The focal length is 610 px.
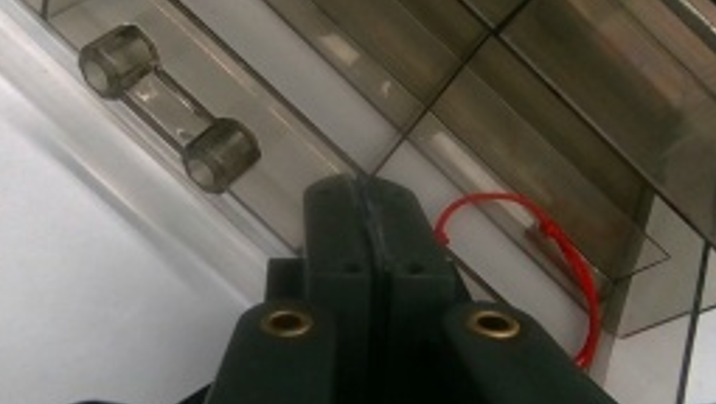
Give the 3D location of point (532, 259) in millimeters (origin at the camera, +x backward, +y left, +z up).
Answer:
(-168, -46, -16)

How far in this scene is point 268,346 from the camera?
6.5 cm

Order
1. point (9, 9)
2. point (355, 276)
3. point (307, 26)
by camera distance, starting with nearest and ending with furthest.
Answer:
point (355, 276), point (9, 9), point (307, 26)

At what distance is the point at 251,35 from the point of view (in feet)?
0.504

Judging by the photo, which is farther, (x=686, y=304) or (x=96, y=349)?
(x=686, y=304)

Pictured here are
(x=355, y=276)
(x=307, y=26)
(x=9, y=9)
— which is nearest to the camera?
(x=355, y=276)

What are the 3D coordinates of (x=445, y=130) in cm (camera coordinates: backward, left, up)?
(-16.9, -2.3, 1.9)

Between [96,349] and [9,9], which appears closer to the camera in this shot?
[96,349]

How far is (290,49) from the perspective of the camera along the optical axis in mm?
159

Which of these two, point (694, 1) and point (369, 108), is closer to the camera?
point (694, 1)

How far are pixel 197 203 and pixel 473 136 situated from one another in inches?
3.25

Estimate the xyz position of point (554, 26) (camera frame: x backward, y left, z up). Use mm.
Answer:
(-131, -40, 36)

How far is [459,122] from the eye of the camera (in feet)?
0.560

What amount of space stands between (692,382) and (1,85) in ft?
0.625

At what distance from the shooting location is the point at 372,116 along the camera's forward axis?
0.162 metres

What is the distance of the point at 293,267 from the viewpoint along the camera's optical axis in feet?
0.284

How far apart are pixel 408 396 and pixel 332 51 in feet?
0.350

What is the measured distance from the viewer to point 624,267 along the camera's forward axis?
17.4 cm

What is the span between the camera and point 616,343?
0.163m

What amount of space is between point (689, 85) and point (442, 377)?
3.51 inches

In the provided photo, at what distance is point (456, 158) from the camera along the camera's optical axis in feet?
0.554

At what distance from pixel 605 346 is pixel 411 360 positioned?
102mm

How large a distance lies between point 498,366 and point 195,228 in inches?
2.93
